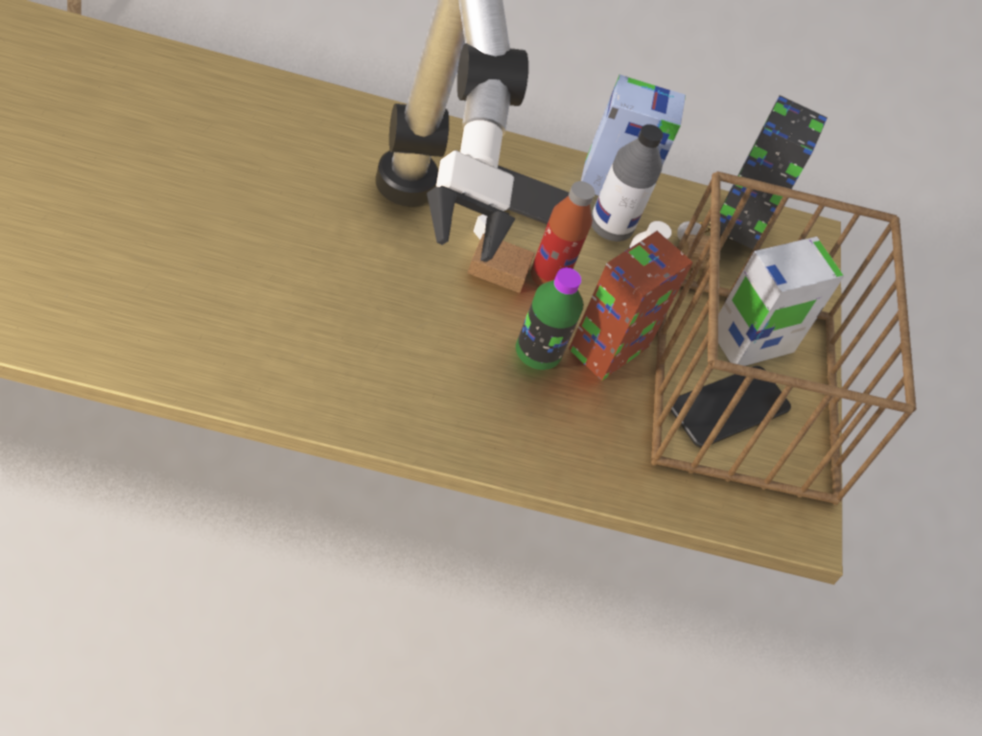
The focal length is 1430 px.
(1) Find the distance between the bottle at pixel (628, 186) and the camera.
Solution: Approx. 188 centimeters.
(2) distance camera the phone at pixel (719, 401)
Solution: Approx. 183 centimeters.
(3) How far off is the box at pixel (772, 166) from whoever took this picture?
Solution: Approx. 190 centimeters.
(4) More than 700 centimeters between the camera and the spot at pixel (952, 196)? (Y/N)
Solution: N.
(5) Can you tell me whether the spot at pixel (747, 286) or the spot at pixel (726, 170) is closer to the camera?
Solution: The spot at pixel (747, 286).
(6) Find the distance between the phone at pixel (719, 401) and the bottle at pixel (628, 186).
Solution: Approx. 31 centimeters.
